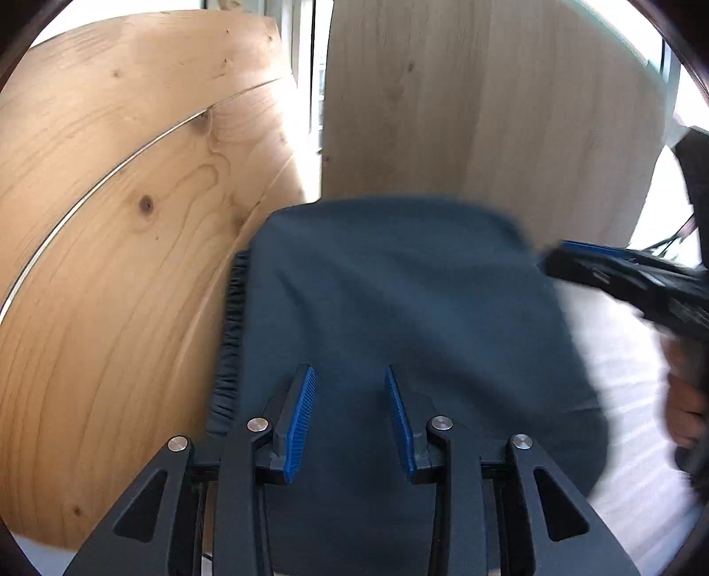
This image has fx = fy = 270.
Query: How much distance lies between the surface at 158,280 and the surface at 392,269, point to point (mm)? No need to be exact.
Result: 139 millimetres
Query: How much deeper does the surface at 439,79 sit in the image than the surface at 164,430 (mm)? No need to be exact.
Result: 92 millimetres
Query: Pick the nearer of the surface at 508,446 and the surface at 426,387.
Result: the surface at 508,446
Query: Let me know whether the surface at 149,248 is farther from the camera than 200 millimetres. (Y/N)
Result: N
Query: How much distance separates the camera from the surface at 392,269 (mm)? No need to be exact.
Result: 168 millimetres
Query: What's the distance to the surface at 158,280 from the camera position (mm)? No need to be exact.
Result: 121 millimetres
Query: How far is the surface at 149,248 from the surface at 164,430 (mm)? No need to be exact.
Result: 99 millimetres
